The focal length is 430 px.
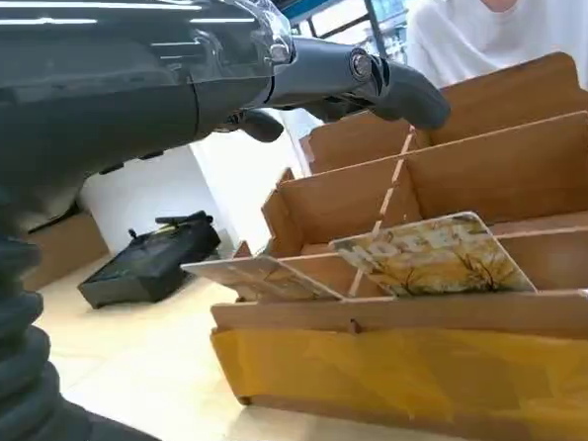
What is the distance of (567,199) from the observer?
20.5 centimetres

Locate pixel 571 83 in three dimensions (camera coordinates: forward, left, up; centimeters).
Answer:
(22.2, -15.6, 7.7)

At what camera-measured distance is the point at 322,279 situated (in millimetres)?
226

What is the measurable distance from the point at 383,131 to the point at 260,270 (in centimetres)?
16.8

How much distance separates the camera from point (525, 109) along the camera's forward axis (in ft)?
0.788

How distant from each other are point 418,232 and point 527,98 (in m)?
0.166

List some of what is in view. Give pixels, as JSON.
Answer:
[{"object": "yellow patterned card", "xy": [432, 258]}]

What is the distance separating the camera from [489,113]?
25.3 cm

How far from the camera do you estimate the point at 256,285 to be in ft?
0.649

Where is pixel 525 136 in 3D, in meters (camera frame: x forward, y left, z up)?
(0.205, -0.118, 0.043)

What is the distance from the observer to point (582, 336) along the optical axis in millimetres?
132

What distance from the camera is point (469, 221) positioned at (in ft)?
0.384

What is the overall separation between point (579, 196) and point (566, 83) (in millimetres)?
69

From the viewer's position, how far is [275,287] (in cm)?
19.8
